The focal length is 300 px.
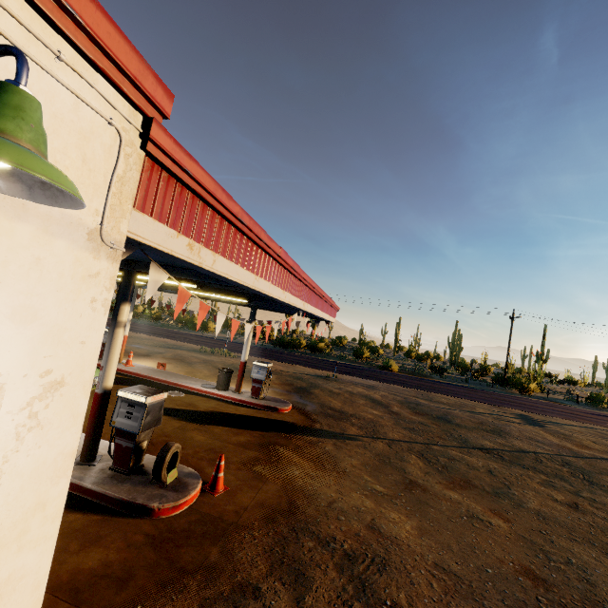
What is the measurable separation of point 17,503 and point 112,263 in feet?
4.69

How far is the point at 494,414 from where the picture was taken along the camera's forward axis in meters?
17.5

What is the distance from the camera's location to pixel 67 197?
1104 millimetres

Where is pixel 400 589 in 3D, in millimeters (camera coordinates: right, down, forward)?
(1431, 4237, 4512)

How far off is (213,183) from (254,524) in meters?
5.67

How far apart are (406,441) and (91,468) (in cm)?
976

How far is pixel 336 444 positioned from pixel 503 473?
5273 mm

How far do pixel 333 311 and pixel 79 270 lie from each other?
494 inches

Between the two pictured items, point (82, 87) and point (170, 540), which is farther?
point (170, 540)

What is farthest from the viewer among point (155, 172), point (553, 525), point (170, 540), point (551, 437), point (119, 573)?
point (551, 437)

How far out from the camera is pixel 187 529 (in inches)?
196

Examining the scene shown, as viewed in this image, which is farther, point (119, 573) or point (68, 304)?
point (119, 573)

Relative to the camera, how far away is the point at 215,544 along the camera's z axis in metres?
4.77

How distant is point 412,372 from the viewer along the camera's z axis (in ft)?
107

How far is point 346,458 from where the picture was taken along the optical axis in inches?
352

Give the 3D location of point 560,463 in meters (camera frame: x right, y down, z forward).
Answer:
(9.49, 5.90, 11.27)

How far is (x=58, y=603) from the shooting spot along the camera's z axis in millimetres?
3471

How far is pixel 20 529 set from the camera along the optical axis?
1.69 metres

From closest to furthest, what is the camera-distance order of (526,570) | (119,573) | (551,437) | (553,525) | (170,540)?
1. (119,573)
2. (170,540)
3. (526,570)
4. (553,525)
5. (551,437)

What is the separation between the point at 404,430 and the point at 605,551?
21.3ft

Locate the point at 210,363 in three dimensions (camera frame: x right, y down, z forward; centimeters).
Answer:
(-587, 373, 1908)

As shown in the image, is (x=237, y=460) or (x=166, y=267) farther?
(x=237, y=460)

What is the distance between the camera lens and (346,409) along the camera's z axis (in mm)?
14055
